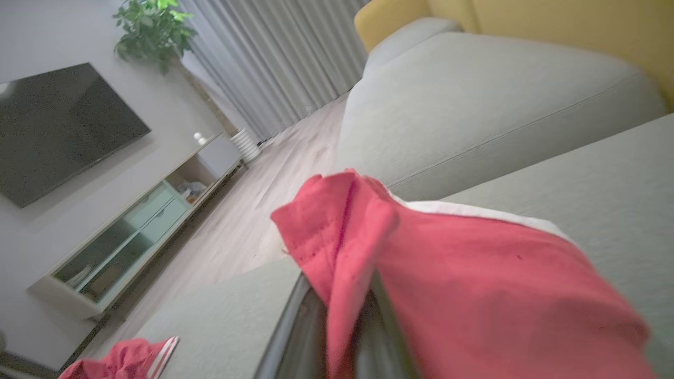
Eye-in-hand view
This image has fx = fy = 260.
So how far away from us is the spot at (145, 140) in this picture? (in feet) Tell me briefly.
About 7.9 feet.
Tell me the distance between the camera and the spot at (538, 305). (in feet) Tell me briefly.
Looks like 0.4 feet.
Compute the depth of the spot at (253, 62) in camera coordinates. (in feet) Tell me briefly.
Roughly 10.9 feet.
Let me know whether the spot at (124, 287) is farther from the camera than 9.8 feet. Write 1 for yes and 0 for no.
0
